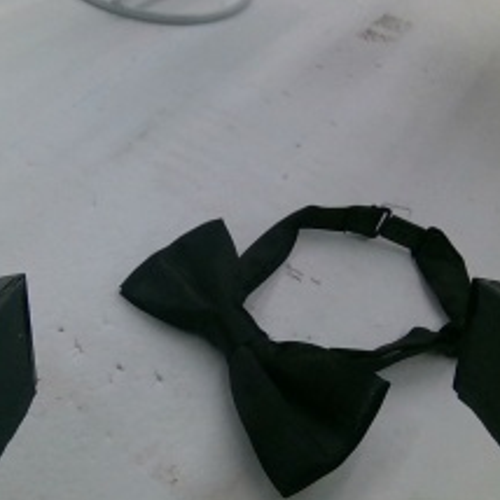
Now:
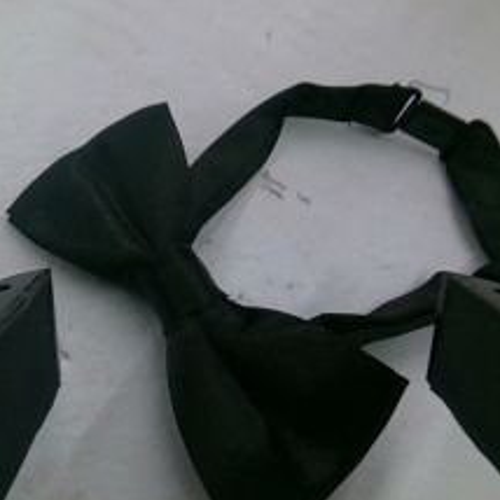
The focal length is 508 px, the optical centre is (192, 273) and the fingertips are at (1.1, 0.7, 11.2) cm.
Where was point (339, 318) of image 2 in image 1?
[349, 352]
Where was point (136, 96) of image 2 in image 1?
[198, 217]
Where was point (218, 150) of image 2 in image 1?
[256, 248]
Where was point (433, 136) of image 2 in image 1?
[404, 239]
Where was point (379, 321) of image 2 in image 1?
[378, 354]
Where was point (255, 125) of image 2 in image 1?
[280, 232]
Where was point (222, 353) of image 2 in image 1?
[266, 367]
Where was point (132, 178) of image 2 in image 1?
[201, 264]
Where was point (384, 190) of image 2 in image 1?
[372, 276]
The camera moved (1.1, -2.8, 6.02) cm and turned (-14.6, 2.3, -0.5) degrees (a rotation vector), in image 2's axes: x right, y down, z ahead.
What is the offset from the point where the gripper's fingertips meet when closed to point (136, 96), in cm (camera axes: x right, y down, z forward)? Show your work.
In image 1: (198, 217)
Lens distortion: small
Without the rotation = (198, 217) rotated by (14.6, -2.3, 0.5) degrees = (178, 79)
Disparity in x = 178 - 136 = 42 px
Pixels from centre = 178 - 192 = -14 px
Depth = (focal length * move right - pixels from centre * move ahead) / disparity = (508 * 1.1 - (-14) * 6.02) / 42 = (558.8 - (-84.28)) / 42 = 643.08 / 42 = 15.3 cm
Right of the camera = (x - centre x) * depth / focal length = (136 - 192) * 15.3 / 508 = -1.7 cm
Down from the camera = (y - centre y) * depth / focal length = (96 - 273) * 15.3 / 508 = -5.3 cm
From the fingertips = (right, down, depth) - fingertips = (-1.7, -5.3, 15.3) - (1.1, 0.7, 11.2) = (-2.8, -6.0, 4.1) cm
Between the fingers? no
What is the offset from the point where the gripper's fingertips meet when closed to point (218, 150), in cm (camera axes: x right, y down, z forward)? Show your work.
In image 1: (256, 248)
Lens distortion: small
Without the rotation = (256, 248) rotated by (14.6, -2.3, 0.5) degrees = (239, 115)
Disparity in y = 115 - 150 = -35 px
Pixels from centre = 115 - 273 = -158 px
Depth = (focal length * move down - pixels from centre * move ahead) / disparity = (508 * (-2.8) - (-158) * 6.02) / (-35) = (-1422.4 - (-951.16)) / (-35) = -471.24 / (-35) = 13.5 cm
Right of the camera = (x - centre x) * depth / focal length = (218 - 192) * 13.5 / 508 = 0.7 cm
Down from the camera = (y - centre y) * depth / focal length = (150 - 273) * 13.5 / 508 = -3.3 cm
From the fingertips = (right, down, depth) - fingertips = (0.7, -3.3, 13.5) - (1.1, 0.7, 11.2) = (-0.4, -4.0, 2.3) cm
Between the fingers? no
